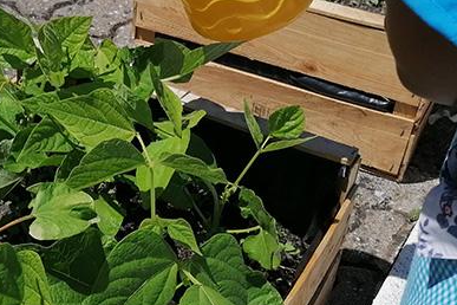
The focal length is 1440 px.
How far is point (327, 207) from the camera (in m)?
1.221
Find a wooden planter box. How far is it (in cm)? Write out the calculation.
Location: (304, 73)
Edge pixels: (137, 1), (423, 124)
Size in pixels = sqrt((423 - 137)**2 + (124 - 1)**2) = 311 px
Actual size ~ 32.6 cm
Depth = focal length * actual size / size in pixels = 1440 * 32.6 / 311 = 150.9 cm
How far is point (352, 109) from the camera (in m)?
1.497
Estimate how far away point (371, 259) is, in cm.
148.1
